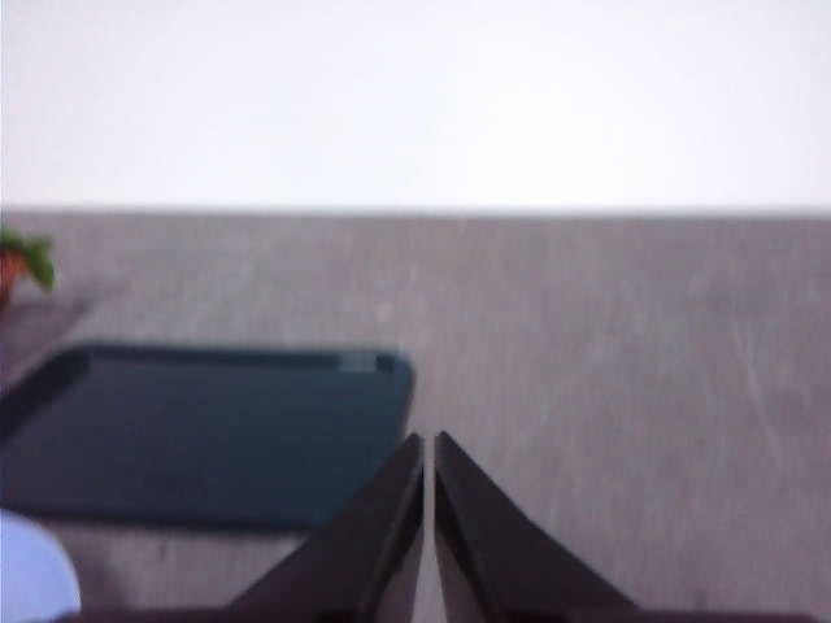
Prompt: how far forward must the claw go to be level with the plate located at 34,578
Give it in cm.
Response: That'd be 9.8cm.

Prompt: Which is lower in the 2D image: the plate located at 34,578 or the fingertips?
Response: The plate located at 34,578 is lower in the 2D image.

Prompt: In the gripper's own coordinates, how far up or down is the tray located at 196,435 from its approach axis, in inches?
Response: It's 5.1in down.

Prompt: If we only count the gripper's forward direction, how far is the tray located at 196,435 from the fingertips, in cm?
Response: 20.2cm in the pointing direction.

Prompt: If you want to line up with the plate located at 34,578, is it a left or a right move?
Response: For the plate located at 34,578, it's left.

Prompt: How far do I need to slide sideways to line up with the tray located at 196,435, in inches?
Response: Something like 5.5in to the left.

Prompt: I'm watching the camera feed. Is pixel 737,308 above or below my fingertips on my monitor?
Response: In the image, pixel 737,308 is above the fingertips.

